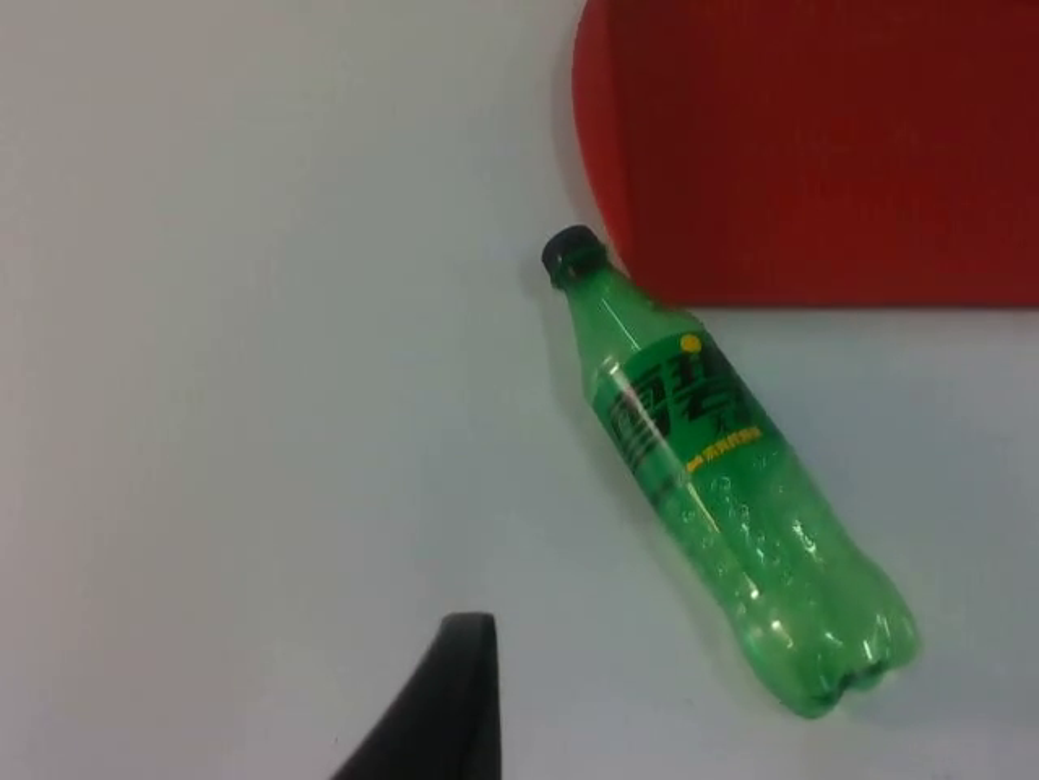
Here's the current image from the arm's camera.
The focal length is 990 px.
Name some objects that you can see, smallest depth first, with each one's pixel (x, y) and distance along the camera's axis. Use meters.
green plastic bottle: [815, 619], 0.378 m
red plate: [736, 151], 0.548 m

